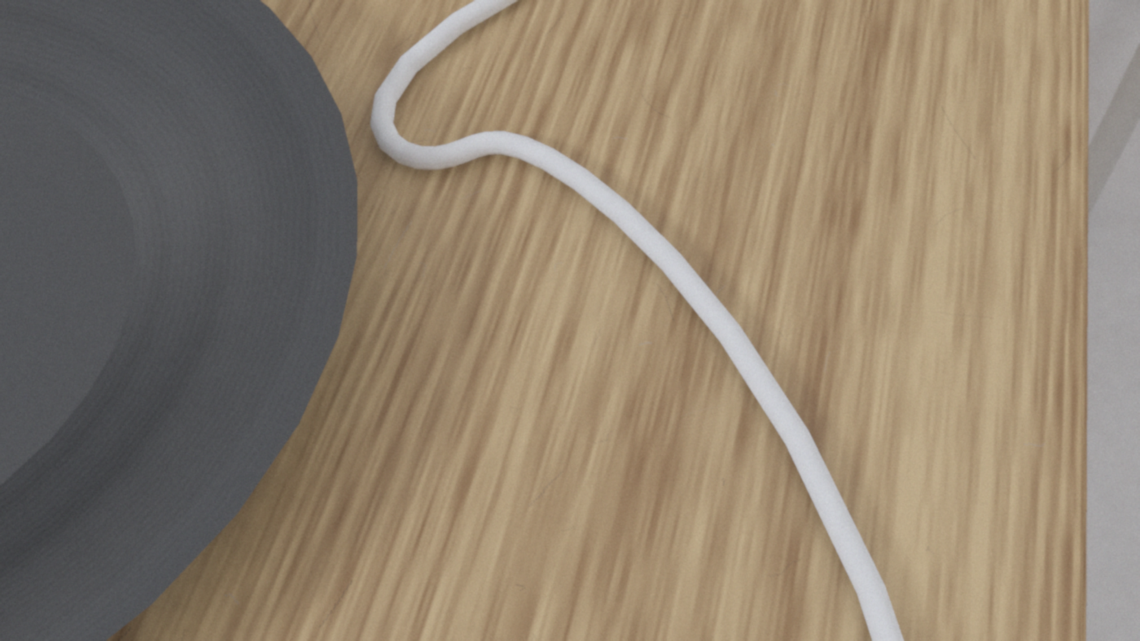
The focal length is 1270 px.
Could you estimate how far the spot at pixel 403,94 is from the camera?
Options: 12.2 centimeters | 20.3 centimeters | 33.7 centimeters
33.7 centimeters
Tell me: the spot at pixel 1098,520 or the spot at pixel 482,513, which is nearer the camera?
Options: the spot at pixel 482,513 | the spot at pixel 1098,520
the spot at pixel 482,513
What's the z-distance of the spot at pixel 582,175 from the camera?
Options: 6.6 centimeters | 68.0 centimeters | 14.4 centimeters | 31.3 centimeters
31.3 centimeters
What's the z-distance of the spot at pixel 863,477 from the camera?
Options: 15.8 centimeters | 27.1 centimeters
27.1 centimeters
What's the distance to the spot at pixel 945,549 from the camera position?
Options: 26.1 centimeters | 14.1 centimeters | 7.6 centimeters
26.1 centimeters
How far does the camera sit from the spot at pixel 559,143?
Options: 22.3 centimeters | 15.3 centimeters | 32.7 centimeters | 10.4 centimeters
32.7 centimeters
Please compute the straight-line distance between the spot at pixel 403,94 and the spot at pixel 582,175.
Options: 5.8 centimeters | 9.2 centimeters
5.8 centimeters
